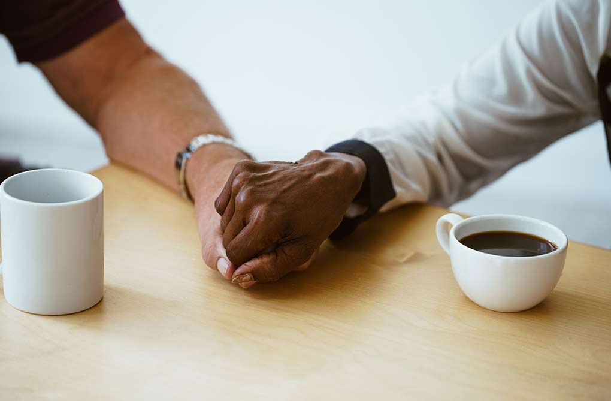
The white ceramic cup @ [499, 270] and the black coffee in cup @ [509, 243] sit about 5.5 centimeters from each other.
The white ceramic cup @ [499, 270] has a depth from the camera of 77.1 centimeters.
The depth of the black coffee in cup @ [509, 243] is 81.9 centimeters.
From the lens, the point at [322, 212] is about 83.6 centimeters away.
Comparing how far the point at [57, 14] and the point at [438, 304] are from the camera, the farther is the point at [57, 14].
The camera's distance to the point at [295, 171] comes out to 84.5 centimeters.
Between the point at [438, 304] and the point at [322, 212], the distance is 12.5 centimeters.
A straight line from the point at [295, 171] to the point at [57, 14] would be 39.5 centimeters long.
